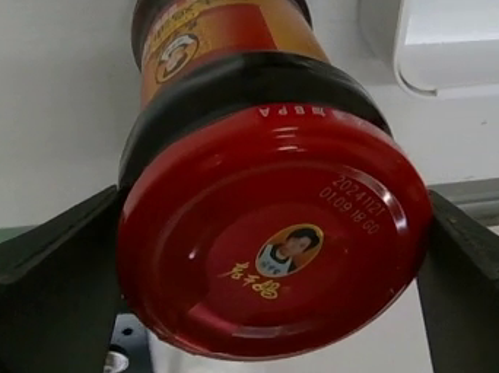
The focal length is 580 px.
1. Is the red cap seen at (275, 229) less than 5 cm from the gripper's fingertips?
yes
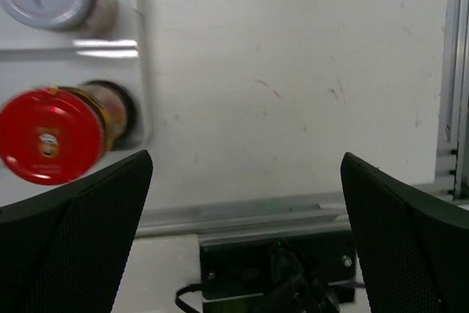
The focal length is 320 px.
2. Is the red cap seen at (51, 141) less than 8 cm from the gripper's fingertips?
no
